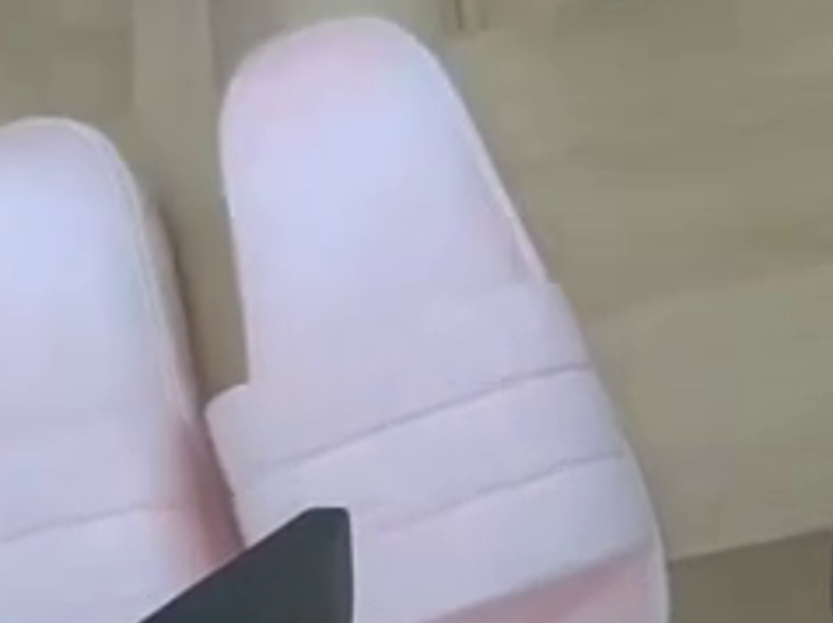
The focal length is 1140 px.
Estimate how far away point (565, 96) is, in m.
0.381
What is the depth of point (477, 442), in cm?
27.1
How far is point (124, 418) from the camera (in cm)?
31.1
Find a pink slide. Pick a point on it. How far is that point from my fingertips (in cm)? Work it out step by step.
Where the fingertips would meet: at (607, 543), depth ≈ 10.9 cm
Pink slide: at (421, 411), depth ≈ 27.3 cm
Forward = object depth - fingertip depth = 27.3 - 10.9 = 16.4 cm
Right of the fingertips ≈ -2.9 cm
Down from the fingertips ≈ -0.4 cm
Total distance = √(forward² + right² + down²) = √(16.4² + (-2.9)² + (-0.4)²) = 16.7 cm
